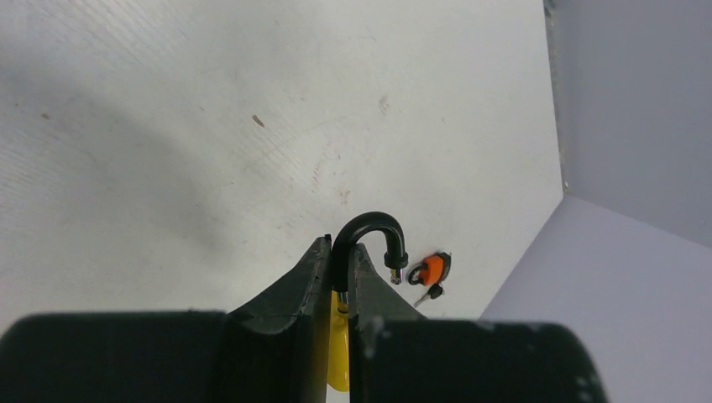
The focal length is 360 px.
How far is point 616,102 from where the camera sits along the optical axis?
0.549 meters

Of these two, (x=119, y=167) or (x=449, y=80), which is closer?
(x=119, y=167)

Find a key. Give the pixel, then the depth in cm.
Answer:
[435, 291], 57.8 cm

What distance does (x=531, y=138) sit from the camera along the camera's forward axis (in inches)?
23.33

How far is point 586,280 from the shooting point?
0.782 m

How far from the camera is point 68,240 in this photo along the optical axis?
224 mm

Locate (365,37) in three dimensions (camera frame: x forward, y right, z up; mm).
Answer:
(304, 10, 141)

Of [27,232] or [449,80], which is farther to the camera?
[449,80]

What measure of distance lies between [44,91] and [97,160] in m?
0.044

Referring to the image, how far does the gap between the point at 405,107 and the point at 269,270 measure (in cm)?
21.0

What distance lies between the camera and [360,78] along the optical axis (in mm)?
318

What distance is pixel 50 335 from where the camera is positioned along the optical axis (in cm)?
3.2

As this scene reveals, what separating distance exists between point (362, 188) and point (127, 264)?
21.8cm

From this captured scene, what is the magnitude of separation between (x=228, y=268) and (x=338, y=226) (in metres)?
0.119

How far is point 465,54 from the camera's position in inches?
15.58

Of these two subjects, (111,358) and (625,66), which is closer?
(111,358)

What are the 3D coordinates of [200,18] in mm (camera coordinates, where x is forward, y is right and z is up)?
(220, -94, 114)

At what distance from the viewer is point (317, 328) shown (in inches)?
3.36
